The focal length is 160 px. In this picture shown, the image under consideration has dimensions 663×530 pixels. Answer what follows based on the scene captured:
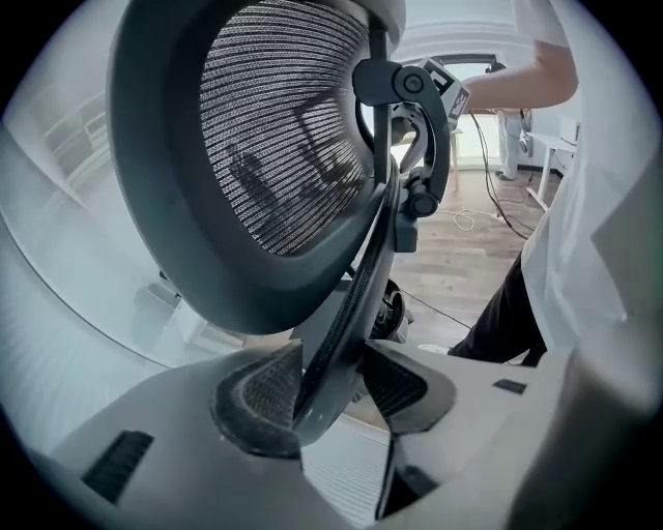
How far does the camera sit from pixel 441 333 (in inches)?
34.35

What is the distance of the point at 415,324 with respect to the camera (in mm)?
979

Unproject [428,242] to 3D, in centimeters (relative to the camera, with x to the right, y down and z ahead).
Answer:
(92.6, -20.6, 136.4)

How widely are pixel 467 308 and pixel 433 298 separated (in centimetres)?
26.2

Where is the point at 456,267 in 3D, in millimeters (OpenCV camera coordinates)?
(1026, 30, 1097)

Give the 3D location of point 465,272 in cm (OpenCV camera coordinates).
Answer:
(107.1, 7.1, 103.4)

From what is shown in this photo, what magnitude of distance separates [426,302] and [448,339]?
0.984 feet

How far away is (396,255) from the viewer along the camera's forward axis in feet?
4.662

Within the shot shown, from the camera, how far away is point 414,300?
1.088 metres

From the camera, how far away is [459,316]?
0.881m

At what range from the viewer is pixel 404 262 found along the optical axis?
4.384 feet

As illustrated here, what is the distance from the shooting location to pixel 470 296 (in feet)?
3.007

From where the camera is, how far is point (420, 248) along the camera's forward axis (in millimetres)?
1360

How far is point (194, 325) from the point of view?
677 mm

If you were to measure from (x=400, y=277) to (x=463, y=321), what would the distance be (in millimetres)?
588

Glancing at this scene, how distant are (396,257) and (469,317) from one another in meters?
0.792
